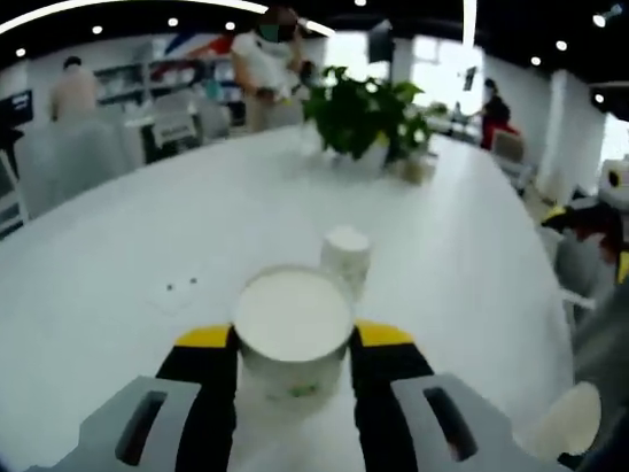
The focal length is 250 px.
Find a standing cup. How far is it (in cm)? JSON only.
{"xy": [346, 256], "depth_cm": 24.8}
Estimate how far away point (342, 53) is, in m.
4.30
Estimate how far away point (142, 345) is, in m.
0.22
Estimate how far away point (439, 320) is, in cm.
24.6
